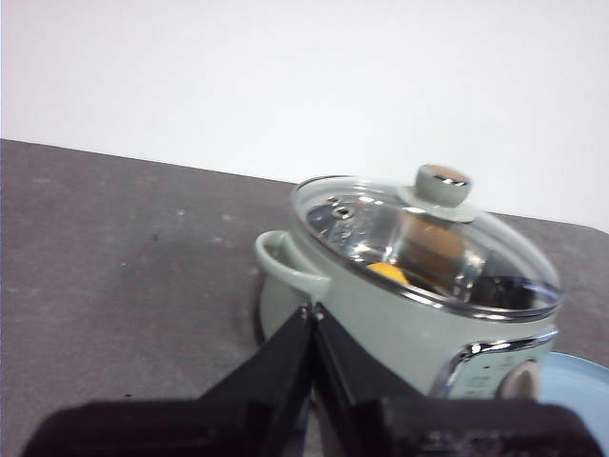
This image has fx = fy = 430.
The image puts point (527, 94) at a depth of 88.2 cm.
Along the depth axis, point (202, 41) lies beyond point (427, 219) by 35.6 cm.
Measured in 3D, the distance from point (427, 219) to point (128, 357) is 27.0 cm.
